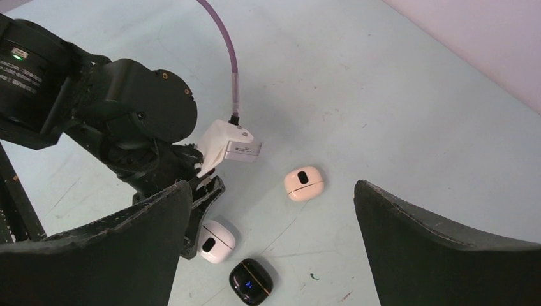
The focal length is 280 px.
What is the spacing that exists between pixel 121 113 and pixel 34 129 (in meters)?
0.067

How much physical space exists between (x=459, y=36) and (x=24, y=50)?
23.46 inches

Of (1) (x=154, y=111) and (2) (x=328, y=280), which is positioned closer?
(1) (x=154, y=111)

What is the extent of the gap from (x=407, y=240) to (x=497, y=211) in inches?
16.20

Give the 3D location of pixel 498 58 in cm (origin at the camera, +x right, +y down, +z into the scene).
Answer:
(37.6, -15.8, 45.2)

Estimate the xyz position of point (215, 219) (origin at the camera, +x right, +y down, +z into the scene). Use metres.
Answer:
(-0.081, 0.093, 0.386)

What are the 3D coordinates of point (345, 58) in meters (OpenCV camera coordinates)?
(0.131, -0.170, 0.493)

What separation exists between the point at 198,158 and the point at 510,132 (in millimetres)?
483

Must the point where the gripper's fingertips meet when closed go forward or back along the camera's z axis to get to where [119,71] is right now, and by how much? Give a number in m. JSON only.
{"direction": "forward", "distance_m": 0.035}

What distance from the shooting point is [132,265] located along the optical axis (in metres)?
0.088

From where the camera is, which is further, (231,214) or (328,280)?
(231,214)

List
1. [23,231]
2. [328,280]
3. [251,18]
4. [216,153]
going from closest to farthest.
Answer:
1. [216,153]
2. [328,280]
3. [23,231]
4. [251,18]

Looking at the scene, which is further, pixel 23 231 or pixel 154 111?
pixel 23 231

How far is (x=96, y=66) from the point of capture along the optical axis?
0.221 meters

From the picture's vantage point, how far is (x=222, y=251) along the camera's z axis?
0.350 meters

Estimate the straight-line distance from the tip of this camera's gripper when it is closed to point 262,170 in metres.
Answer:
0.264

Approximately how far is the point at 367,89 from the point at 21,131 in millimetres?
447

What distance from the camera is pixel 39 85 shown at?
0.651ft

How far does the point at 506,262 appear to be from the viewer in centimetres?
5.2

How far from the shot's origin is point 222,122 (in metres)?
0.303

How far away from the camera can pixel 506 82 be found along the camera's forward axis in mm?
465

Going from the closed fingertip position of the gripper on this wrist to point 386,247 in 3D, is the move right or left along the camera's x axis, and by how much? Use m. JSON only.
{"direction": "right", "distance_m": 0.045}

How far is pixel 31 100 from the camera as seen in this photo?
0.638 feet

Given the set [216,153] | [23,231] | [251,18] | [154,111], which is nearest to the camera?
[154,111]

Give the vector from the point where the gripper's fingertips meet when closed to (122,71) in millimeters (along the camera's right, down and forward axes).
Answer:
(-101, -73, 34)

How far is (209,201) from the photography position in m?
0.306
